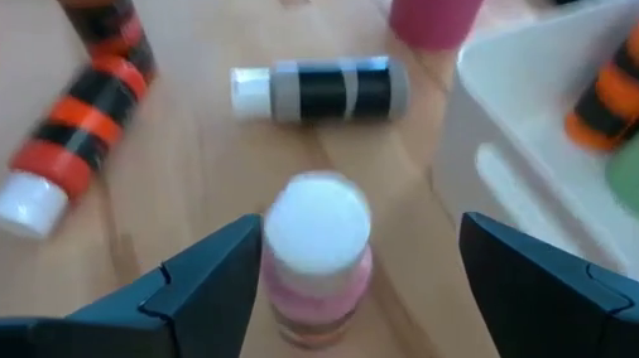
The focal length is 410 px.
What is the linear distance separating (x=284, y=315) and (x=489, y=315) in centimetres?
5.9

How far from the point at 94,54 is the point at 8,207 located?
95 millimetres

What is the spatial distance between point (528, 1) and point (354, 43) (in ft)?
0.51

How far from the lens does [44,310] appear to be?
0.608ft

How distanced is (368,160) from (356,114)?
0.089 feet

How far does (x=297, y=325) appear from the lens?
13.1cm

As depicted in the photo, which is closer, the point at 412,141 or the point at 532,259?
the point at 532,259

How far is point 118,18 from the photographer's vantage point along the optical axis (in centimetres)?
21.6

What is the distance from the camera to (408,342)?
182 millimetres

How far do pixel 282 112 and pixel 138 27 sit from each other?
0.10 meters

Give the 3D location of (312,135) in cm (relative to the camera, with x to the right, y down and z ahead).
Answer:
(-0.4, -2.6, 24.2)

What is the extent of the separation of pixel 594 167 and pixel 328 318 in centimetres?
19.5

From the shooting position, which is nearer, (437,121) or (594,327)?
(594,327)

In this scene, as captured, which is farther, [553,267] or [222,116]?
[222,116]

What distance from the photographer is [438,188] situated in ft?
0.71

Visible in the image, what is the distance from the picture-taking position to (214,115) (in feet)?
0.81

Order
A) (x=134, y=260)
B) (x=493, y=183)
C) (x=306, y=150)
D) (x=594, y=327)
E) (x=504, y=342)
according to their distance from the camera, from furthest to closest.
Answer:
(x=306, y=150) > (x=134, y=260) > (x=493, y=183) > (x=504, y=342) > (x=594, y=327)

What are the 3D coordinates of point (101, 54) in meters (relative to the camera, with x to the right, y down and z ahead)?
(-0.120, -0.069, 0.227)

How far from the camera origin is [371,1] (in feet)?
1.03

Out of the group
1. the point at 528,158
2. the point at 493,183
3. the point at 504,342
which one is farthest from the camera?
the point at 493,183

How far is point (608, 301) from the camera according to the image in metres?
0.06

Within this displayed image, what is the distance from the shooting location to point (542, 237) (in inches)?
5.76

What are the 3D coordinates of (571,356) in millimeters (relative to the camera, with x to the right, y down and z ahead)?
(42, 30, 68)
